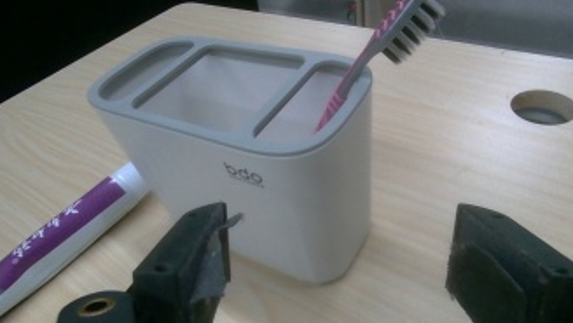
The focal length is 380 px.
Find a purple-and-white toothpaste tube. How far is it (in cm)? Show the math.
Location: (48, 250)
Endpoints: (19, 247), (47, 280)
Size in pixels = √((47 − 19)² + (280 − 247)²) = 43 px
Actual size ≈ 2.9 cm
Depth = focal length × actual size / size in pixels = 380 × 2.9 / 43 = 25.6 cm
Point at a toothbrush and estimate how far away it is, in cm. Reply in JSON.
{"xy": [409, 23], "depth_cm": 16.0}
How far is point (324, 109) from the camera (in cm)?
20.4
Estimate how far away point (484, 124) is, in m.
0.31
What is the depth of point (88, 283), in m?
0.26
